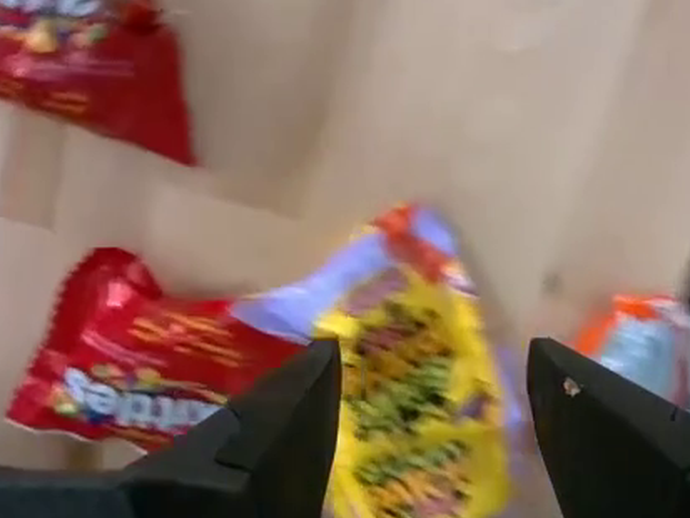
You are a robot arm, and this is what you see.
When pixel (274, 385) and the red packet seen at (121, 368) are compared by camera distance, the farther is the red packet seen at (121, 368).
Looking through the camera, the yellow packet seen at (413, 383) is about 15.4 cm away.
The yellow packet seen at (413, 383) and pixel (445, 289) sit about 2.9 cm from each other.
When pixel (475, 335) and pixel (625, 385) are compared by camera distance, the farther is pixel (475, 335).
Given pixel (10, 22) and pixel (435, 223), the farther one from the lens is pixel (435, 223).
